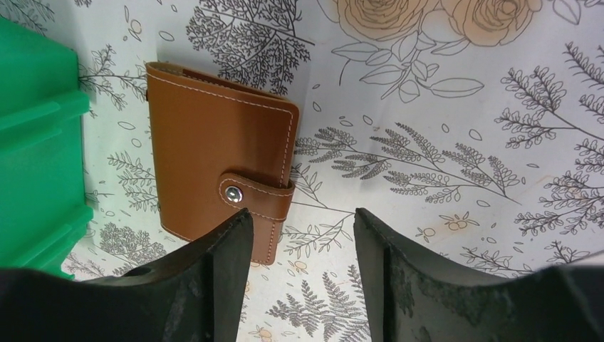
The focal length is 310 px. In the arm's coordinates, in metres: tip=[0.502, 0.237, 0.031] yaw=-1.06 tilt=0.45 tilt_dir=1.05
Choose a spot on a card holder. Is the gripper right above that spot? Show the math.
Card holder: at (225, 125)
Where the gripper would land: (314, 188)
Offset right in the picture ≈ -0.038 m
Offset up in the picture ≈ 0.039 m
Picture right, in the arm's axes = (cos(yaw), sin(yaw)) = (cos(-1.06), sin(-1.06)) = (0.489, -0.872)
Picture up, in the arm's axes = (-sin(yaw), cos(yaw)) = (0.872, 0.489)
Move = offset right · picture right + offset up · picture up = -0.038 · (0.489, -0.872) + 0.039 · (0.872, 0.489) = (0.015, 0.052) m
New position = tip + move = (0.502, 0.237) + (0.015, 0.052) = (0.517, 0.289) m
Distance to move = √(0.015² + 0.052²) = 0.054 m
Lined up (within 0.02 m)? 0.054 ≥ 0.02, so no
